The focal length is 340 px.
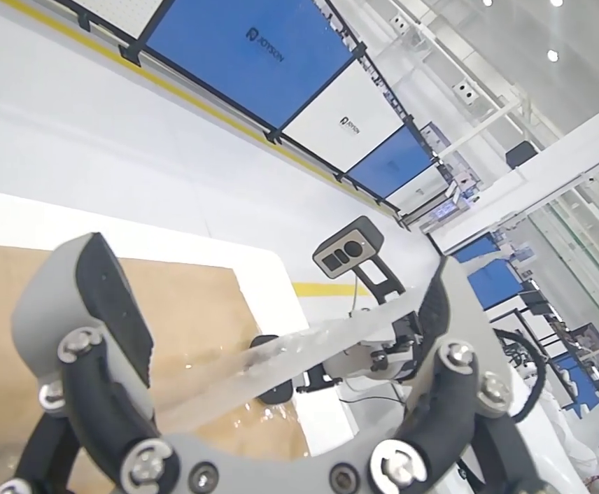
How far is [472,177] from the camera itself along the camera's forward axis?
5733mm

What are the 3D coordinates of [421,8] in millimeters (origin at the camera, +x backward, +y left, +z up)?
(-5665, -2086, 4092)

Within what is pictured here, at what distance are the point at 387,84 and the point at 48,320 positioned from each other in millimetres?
3779

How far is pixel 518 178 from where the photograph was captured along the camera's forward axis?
5.286 m

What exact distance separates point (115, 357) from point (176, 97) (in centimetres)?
259.3

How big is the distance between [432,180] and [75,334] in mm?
5746

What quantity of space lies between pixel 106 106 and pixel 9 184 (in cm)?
80.8

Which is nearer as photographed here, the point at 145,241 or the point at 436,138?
the point at 145,241

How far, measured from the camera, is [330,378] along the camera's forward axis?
0.983 ft

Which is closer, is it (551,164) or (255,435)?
(255,435)

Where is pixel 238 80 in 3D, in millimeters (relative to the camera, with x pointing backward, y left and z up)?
(-2632, 490, 1343)

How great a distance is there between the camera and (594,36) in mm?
4316

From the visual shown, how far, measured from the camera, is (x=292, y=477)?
0.061 metres

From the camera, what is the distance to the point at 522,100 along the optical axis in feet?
17.806

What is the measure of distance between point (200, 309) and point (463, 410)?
0.784 ft

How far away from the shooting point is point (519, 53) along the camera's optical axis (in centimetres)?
542.5

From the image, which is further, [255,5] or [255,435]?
[255,5]

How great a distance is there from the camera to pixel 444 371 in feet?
0.263

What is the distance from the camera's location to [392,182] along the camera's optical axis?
16.751 ft

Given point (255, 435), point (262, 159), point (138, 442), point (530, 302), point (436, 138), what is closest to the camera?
point (138, 442)

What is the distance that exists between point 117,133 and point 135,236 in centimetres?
142.3

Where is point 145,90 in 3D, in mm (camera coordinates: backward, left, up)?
(-2020, 979, 998)

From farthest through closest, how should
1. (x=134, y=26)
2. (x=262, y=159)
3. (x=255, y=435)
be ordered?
(x=262, y=159) → (x=134, y=26) → (x=255, y=435)
